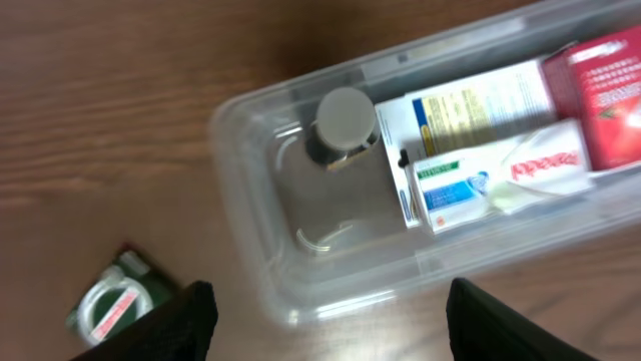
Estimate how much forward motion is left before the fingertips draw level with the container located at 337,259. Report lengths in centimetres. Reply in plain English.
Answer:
In the gripper's forward direction, the gap from the tips to the container located at 337,259 measures 15.2 cm.
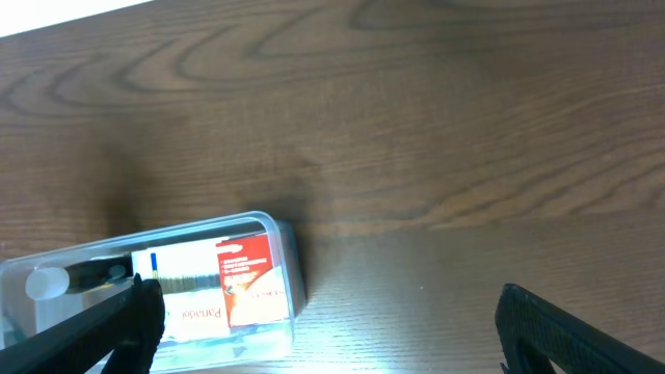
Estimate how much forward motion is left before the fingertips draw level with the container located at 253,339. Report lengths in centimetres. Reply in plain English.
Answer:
In the gripper's forward direction, the gap from the tips to the container located at 253,339 measures 17.9 cm.
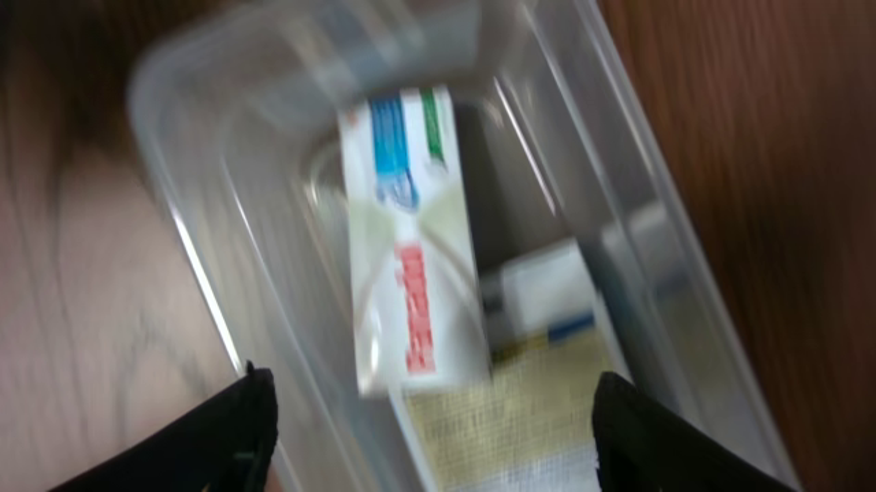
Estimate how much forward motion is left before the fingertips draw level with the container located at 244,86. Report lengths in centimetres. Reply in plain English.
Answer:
In the gripper's forward direction, the gap from the tips to the container located at 244,86 measures 16.2 cm.
